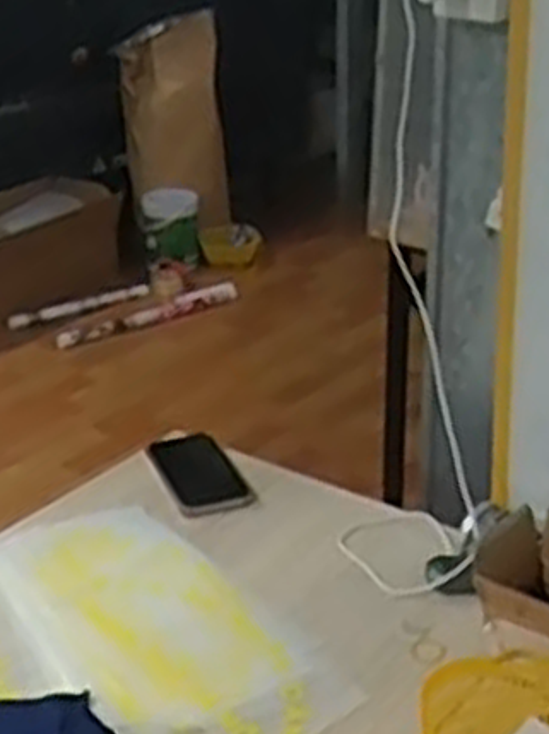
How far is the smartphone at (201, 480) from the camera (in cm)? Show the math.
Opposite edges: (178, 434), (225, 511)
Physical size parallel to the image plane ≈ 10.0 cm
Size in pixels = √((225 − 178)² + (511 − 434)²) = 90 px
Focal length ≈ 1270 px
Depth = focal length × physical size / size in pixels = 1270 × 10.0 / 90 = 141.1 cm
